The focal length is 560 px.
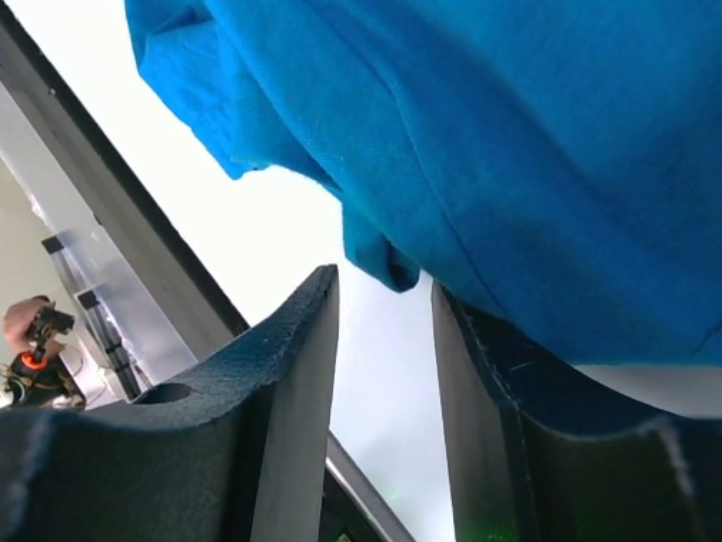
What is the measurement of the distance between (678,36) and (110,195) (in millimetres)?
460

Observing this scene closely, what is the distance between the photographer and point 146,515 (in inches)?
1.96

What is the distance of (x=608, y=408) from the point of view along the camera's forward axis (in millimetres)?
65

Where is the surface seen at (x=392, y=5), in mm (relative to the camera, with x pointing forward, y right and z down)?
(117, 7, -55)

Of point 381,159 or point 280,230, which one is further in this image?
point 280,230

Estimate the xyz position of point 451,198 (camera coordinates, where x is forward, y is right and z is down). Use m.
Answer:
(0.108, 0.018, -0.014)

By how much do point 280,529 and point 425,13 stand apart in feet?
0.329

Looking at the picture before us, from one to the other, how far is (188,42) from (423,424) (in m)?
0.155

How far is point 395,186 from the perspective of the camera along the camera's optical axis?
11.6cm

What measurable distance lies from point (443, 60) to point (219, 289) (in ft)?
0.925

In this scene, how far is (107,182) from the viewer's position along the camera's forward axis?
1.470 feet

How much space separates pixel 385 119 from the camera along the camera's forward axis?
0.115m

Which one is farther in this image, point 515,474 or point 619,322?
point 619,322

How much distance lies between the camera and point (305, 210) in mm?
217

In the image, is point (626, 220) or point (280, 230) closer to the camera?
point (626, 220)

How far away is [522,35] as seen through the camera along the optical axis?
0.320ft

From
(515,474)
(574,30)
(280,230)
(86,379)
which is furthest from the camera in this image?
(86,379)

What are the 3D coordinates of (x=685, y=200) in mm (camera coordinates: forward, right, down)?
(90, 54, -12)

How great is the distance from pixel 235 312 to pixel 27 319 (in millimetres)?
1013

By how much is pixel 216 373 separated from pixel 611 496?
0.061m

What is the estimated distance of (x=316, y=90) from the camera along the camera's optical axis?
4.79 inches

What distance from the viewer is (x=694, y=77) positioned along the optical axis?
8.0cm

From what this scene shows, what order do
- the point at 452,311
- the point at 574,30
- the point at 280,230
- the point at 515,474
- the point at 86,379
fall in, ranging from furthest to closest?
the point at 86,379
the point at 280,230
the point at 452,311
the point at 574,30
the point at 515,474
